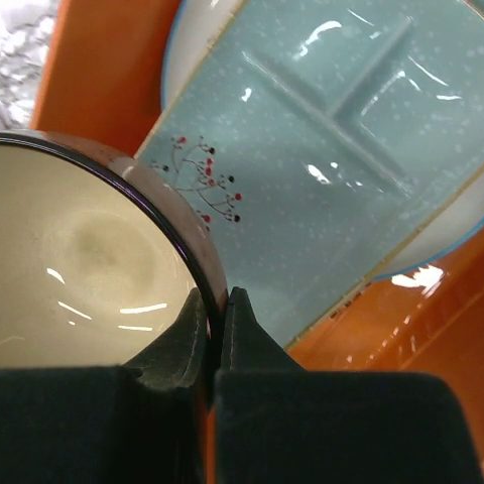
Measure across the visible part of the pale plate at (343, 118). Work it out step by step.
Physical size ≈ 13.4 cm
Edge pixels: (232, 23), (423, 223)
Size in the image = √((423 - 232)² + (223 - 23)²) = 277 px
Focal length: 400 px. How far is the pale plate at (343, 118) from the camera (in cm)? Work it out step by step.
Depth = focal length · physical size / size in the image = 400 · 13.4 / 277 = 19.4 cm
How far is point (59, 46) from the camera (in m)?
0.182
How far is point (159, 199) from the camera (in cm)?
11.7
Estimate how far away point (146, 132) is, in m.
0.288
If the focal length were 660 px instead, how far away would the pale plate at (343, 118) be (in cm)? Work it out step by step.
Depth = focal length · physical size / size in the image = 660 · 13.4 / 277 = 31.9 cm
